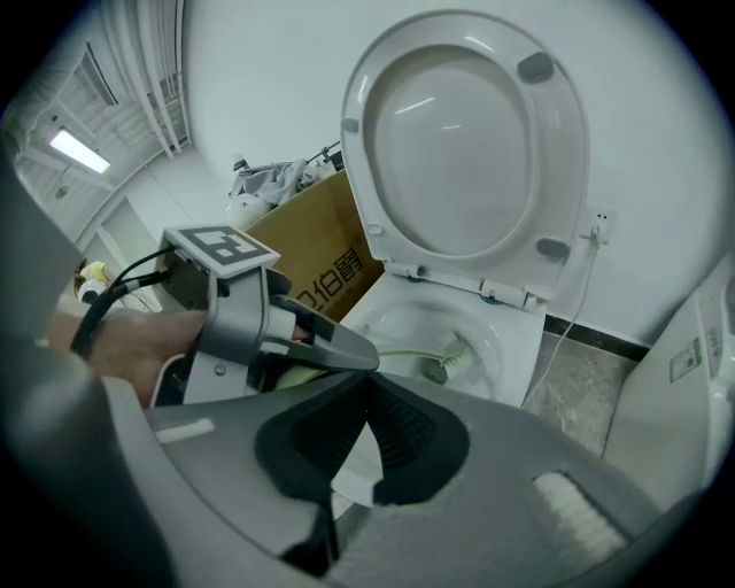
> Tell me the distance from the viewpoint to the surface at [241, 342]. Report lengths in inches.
2.8
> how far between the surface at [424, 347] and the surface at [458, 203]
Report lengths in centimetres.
35.1
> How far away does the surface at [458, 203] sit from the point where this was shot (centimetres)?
21.6
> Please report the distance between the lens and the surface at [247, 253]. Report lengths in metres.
0.106
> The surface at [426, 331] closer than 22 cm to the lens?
No
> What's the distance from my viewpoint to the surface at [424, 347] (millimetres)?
432
